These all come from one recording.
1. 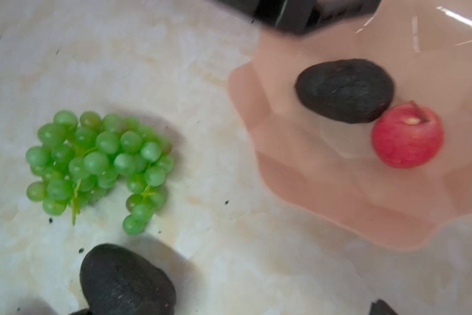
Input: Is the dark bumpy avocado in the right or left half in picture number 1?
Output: Right
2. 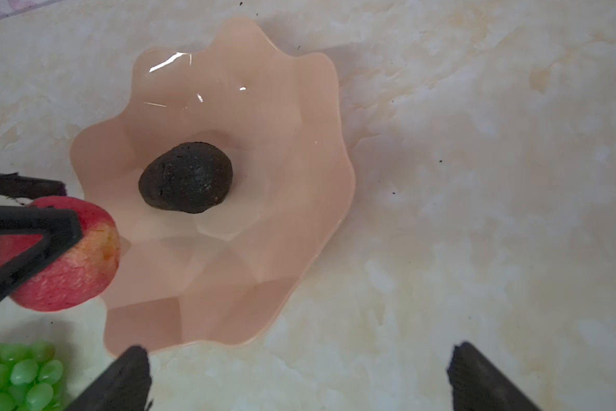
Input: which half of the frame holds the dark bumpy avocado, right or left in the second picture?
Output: Left
